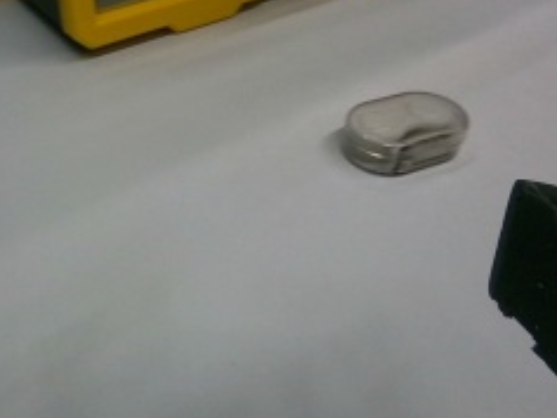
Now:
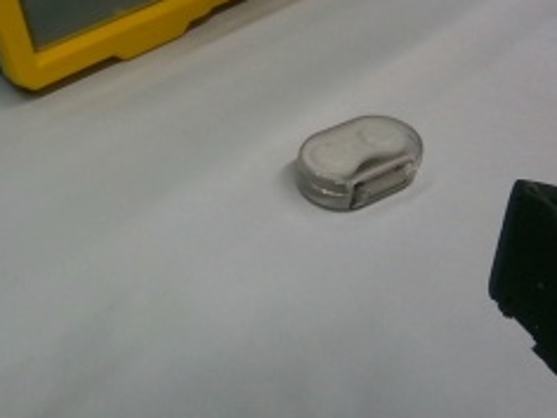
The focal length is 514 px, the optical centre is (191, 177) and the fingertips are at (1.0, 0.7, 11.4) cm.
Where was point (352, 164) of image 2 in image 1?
[399, 131]
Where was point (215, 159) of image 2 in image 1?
[262, 123]
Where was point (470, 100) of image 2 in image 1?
[515, 91]
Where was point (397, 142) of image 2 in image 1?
[444, 116]
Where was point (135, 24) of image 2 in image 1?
out of view
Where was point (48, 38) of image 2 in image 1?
[109, 2]
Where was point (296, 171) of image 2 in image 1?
[342, 137]
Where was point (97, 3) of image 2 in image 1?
out of view
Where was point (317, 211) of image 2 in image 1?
[361, 175]
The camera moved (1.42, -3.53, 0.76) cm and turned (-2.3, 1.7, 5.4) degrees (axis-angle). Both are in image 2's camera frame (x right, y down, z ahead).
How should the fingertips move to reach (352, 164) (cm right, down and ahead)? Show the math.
Same point in image 1: (399, 131)
Lens distortion: small
Corrected for the turn = (399, 131) rotated by (2.3, -1.7, -5.4) degrees = (376, 92)
Disparity in y = 92 − 164 = -72 px
Pixels from centre = 92 − 177 = -85 px
Depth = (focal length × move down − pixels from centre × move ahead) ÷ disparity = (514 × (-3.53) − (-85) × 0.76) ÷ (-72) = (-1814.42 − (-64.6)) ÷ (-72) = -1749.82 ÷ (-72) = 24.3 cm
Right of the camera = (x − centre x) × depth ÷ focal length = (352 − 191) × 24.3 ÷ 514 = 7.6 cm
Down from the camera = (y − centre y) × depth ÷ focal length = (164 − 177) × 24.3 ÷ 514 = -0.6 cm
From the fingertips = (right, down, depth) − fingertips = (7.6, -0.6, 24.3) − (1.0, 0.7, 11.4) = (6.6, -1.3, 12.9) cm
Between the fingers? no
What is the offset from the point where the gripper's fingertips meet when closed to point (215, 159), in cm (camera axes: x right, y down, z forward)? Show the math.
Same point in image 1: (262, 123)
Lens distortion: small
Corrected for the turn = (262, 123) rotated by (2.3, -1.7, -5.4) degrees = (241, 97)
Disparity in y = 97 − 159 = -62 px
Pixels from centre = 97 − 177 = -80 px
Depth = (focal length × move down − pixels from centre × move ahead) ÷ disparity = (514 × (-3.53) − (-80) × 0.76) ÷ (-62) = (-1814.42 − (-60.8)) ÷ (-62) = -1753.62 ÷ (-62) = 28.3 cm
Right of the camera = (x − centre x) × depth ÷ focal length = (215 − 191) × 28.3 ÷ 514 = 1.3 cm
Down from the camera = (y − centre y) × depth ÷ focal length = (159 − 177) × 28.3 ÷ 514 = -1.0 cm
From the fingertips = (right, down, depth) − fingertips = (1.3, -1.0, 28.3) − (1.0, 0.7, 11.4) = (0.3, -1.7, 16.9) cm
Between the fingers? no
